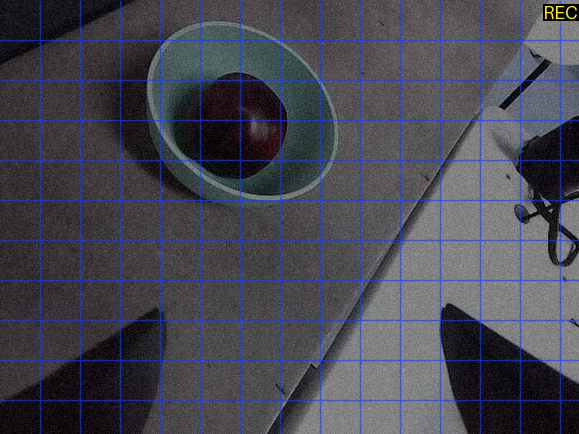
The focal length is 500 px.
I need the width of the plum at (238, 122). ~57mm
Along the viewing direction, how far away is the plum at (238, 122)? ~287mm
